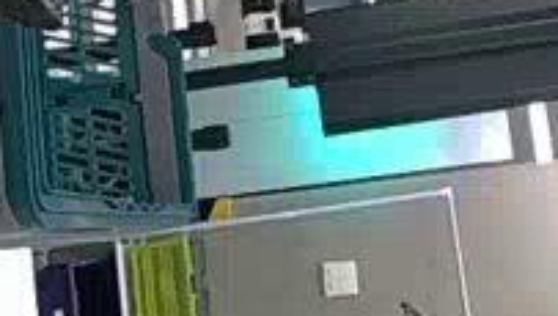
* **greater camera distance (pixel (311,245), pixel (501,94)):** pixel (311,245)
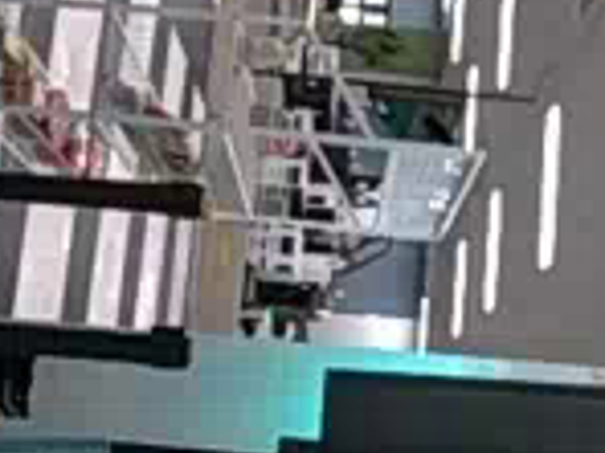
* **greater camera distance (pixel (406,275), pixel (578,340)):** pixel (406,275)
